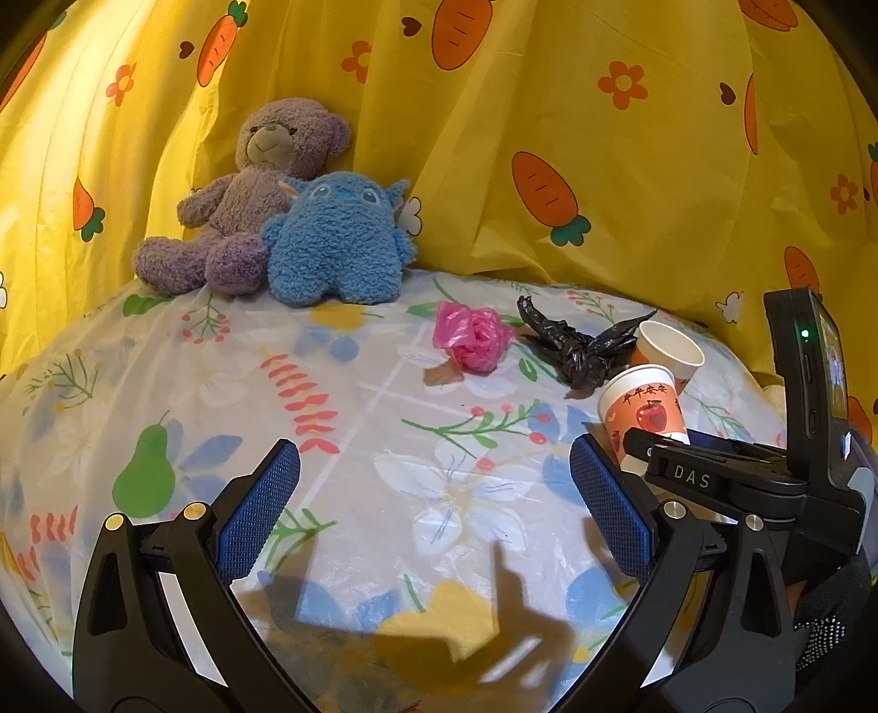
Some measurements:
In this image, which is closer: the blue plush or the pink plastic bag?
The pink plastic bag.
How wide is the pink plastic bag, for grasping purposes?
2.2 in.
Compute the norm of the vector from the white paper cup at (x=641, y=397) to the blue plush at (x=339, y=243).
13.5 in.
